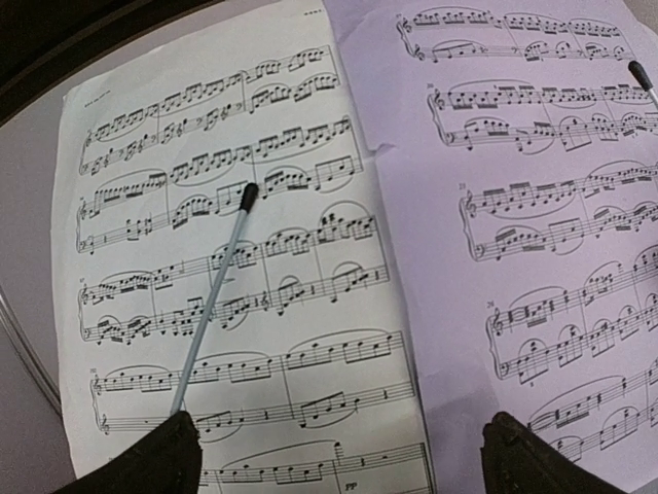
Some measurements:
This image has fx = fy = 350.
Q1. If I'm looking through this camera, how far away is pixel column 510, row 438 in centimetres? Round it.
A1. 8

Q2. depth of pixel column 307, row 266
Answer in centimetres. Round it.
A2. 13

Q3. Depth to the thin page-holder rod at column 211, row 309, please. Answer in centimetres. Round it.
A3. 13

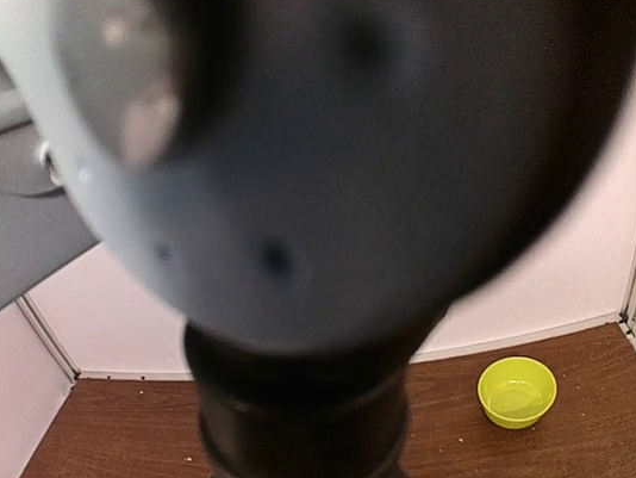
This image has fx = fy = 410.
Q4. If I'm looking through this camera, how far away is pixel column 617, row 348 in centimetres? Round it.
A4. 53

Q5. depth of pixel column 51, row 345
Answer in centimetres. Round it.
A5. 75

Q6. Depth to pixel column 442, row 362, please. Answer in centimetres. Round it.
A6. 63

